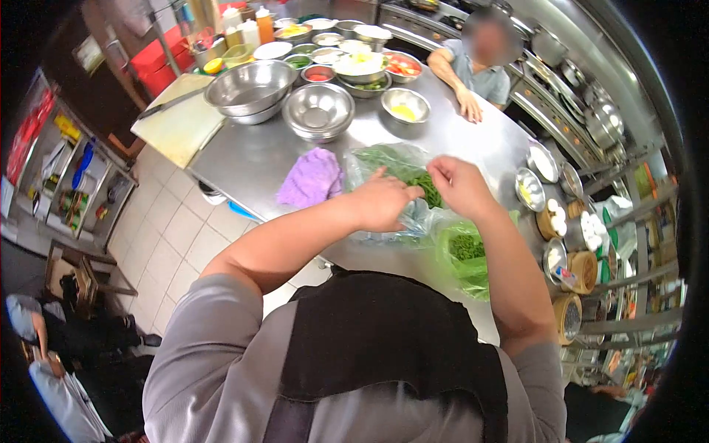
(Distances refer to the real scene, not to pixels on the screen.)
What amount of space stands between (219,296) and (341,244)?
38.8 centimetres

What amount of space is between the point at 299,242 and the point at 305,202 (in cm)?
23.3

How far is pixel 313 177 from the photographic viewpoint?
1.676 feet

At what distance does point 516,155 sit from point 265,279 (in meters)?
0.924

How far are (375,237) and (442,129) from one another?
48.6 centimetres

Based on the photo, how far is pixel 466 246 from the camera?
50.3 cm

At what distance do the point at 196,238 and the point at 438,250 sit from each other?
1428mm

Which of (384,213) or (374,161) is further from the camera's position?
(374,161)

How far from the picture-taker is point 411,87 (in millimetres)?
657

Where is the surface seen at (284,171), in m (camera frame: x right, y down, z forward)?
(-0.183, -0.166, 0.646)

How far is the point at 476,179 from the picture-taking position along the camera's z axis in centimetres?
29.8

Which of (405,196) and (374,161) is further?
(374,161)

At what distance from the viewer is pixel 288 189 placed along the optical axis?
51.6 centimetres

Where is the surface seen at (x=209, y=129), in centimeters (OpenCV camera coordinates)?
(-40.5, -28.9, 54.0)

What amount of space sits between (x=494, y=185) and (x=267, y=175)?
722 mm

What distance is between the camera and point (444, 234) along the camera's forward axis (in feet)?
1.640

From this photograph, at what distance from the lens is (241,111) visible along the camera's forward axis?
0.480 metres

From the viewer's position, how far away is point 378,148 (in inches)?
19.62

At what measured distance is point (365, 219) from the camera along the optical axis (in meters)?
0.338

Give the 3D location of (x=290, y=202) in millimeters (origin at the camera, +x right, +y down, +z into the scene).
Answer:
(-128, -56, 508)
